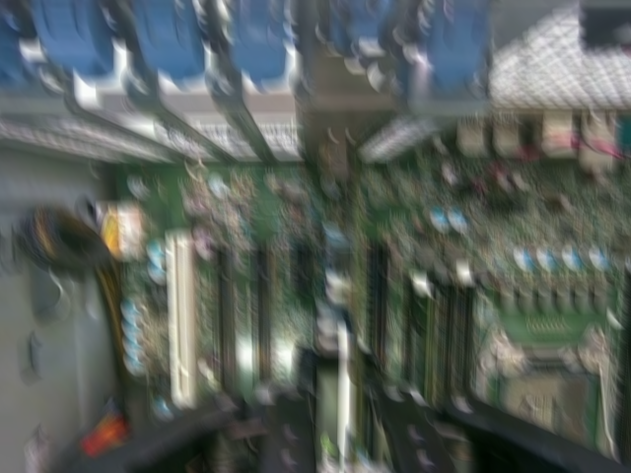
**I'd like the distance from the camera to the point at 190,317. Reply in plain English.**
Somewhere near 20.0 centimeters.

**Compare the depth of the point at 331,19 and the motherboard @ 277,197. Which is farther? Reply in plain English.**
Farther: the motherboard @ 277,197

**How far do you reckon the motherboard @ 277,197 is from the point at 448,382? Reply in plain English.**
About 13.8 centimeters apart.

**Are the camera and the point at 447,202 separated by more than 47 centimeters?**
no

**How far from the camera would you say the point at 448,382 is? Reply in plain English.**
Maybe 21.3 centimeters.

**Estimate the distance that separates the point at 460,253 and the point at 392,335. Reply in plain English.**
About 5.7 centimeters.

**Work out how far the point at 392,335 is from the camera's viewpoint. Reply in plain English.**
Around 21.1 centimeters.

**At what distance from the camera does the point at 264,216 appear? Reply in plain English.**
20.4 centimeters, roughly.

